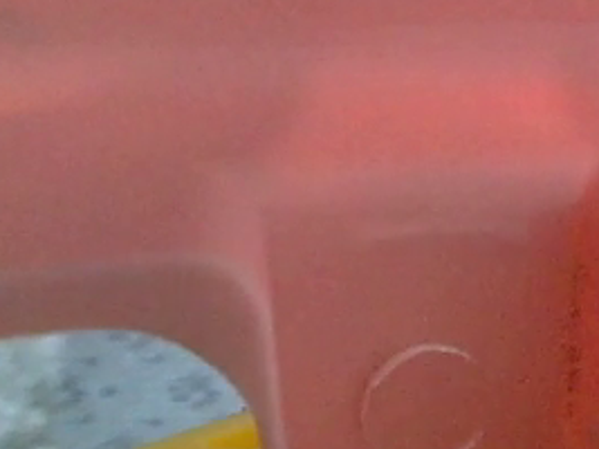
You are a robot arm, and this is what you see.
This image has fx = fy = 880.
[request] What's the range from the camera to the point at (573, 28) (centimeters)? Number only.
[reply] 8.0
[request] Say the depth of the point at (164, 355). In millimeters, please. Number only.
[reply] 884
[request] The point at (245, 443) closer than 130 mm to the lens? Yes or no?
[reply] Yes.
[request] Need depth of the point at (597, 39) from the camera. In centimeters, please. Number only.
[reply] 7.9
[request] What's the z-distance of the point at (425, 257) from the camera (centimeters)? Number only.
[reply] 5.7
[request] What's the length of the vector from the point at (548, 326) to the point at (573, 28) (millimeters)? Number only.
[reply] 34
